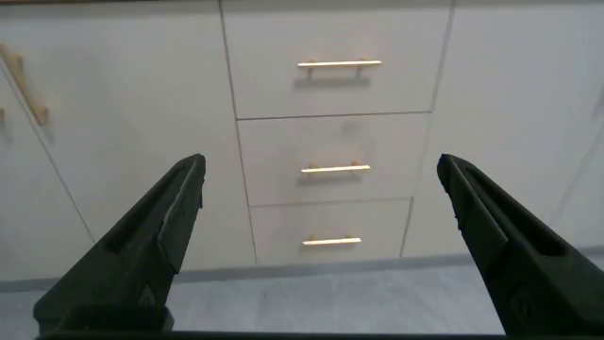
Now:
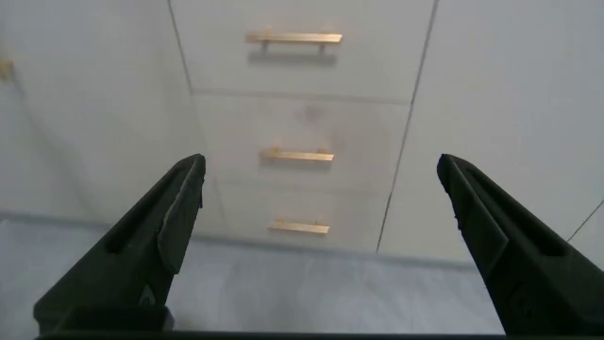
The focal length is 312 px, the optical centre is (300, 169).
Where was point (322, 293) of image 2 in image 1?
[360, 305]
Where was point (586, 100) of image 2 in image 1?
[551, 93]
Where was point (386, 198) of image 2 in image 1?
[408, 200]
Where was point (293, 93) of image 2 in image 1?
[333, 113]
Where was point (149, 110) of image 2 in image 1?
[194, 145]
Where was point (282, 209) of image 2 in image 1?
[314, 227]
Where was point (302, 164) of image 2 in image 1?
[336, 179]
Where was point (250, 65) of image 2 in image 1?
[295, 92]
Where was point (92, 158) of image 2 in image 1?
[119, 205]
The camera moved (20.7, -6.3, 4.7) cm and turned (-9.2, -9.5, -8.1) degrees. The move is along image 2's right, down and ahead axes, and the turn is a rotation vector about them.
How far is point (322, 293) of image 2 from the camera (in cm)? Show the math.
Match in image 1: (360, 305)
Lens distortion: small
Corrected for the turn = (360, 305) rotated by (9.2, 9.5, 8.1) degrees = (394, 263)
Disparity in x = 394 - 322 = 72 px
Pixels from centre = 394 - 300 = 94 px
Depth = (focal length * move right - pixels from centre * move ahead) / disparity = (312 * 20.7 - 94 * 4.7) / 72 = (6458.4 - 441.8) / 72 = 6016.6 / 72 = 83.6 cm
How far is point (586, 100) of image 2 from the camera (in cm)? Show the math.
Match in image 1: (551, 93)
Lens distortion: small
Corrected for the turn = (551, 93) rotated by (9.2, 9.5, 8.1) degrees = (682, 68)
Disparity in x = 682 - 586 = 96 px
Pixels from centre = 682 - 300 = 382 px
Depth = (focal length * move right - pixels from centre * move ahead) / disparity = (312 * 20.7 - 382 * 4.7) / 96 = (6458.4 - 1795.4) / 96 = 4663 / 96 = 48.6 cm
